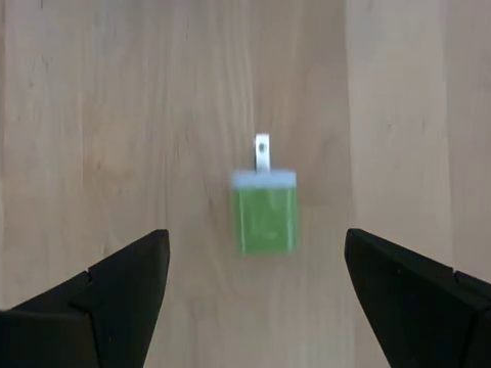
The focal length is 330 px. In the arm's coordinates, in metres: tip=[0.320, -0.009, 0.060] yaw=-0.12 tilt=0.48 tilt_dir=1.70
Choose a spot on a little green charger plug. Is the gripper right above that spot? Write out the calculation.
Little green charger plug: pixel (265, 204)
Where the gripper would land: (258, 236)
Gap right in the picture ≈ 0.003 m
Gap up in the picture ≈ 0.014 m
Picture right, in the arm's axes = (cos(yaw), sin(yaw)) = (cos(-0.12), sin(-0.12)) = (0.993, -0.120)
Picture up, in the arm's axes = (-sin(yaw), cos(yaw)) = (0.120, 0.993)
Move = gap right × picture right + gap up × picture up = 0.003 × (0.993, -0.120) + 0.014 × (0.120, 0.993) = (0.005, 0.014) m
Goal = tip + move = (0.320, -0.009) + (0.005, 0.014) = (0.325, 0.005) m
Length of the move = √(0.005² + 0.014²) = 0.015 m
Lined up (within 0.02 m)? 0.015 < 0.02, so yes
